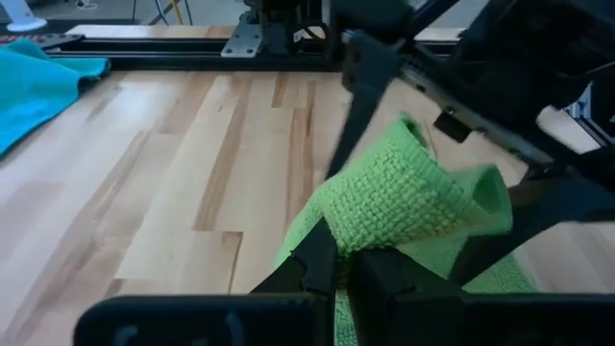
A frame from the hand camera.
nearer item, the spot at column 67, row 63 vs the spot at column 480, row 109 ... The spot at column 480, row 109
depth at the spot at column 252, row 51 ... 44.4 centimetres
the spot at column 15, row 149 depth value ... 32.4 centimetres
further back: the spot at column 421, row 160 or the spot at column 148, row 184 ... The spot at column 148, row 184
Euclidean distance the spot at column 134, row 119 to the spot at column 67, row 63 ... 16.4 centimetres
